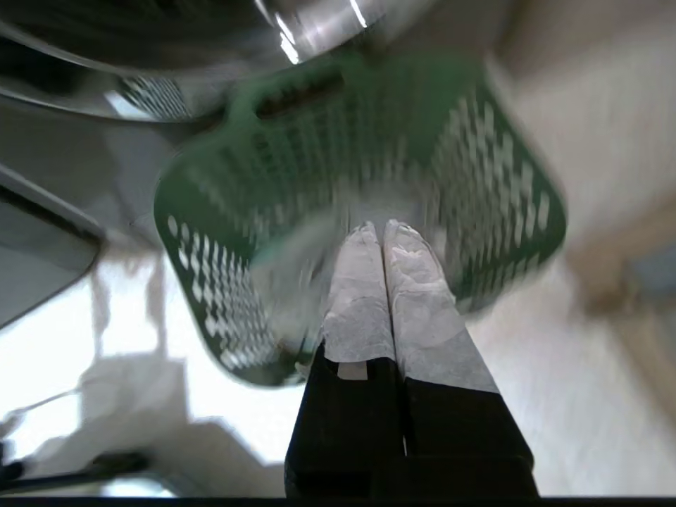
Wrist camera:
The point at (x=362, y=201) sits 0.719 m from the camera.
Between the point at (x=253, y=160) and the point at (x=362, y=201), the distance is 0.232 m.
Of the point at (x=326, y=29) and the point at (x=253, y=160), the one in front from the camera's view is the point at (x=326, y=29).
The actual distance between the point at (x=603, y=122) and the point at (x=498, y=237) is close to 0.399 m.
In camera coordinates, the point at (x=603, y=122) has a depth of 0.803 m.
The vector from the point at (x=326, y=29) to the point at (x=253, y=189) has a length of 0.228 m.
